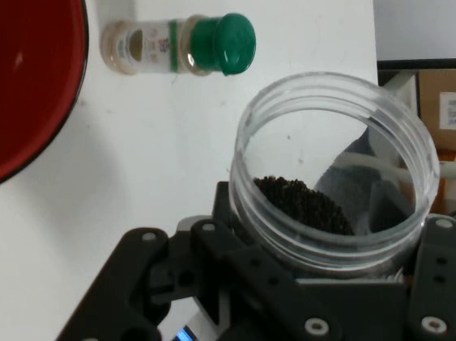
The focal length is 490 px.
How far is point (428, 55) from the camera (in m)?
1.14
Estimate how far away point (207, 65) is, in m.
0.29
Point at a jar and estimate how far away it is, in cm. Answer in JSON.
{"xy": [199, 45], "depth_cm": 28.8}
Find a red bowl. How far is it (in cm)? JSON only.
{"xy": [28, 37], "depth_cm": 25.4}
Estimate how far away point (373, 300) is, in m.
0.11
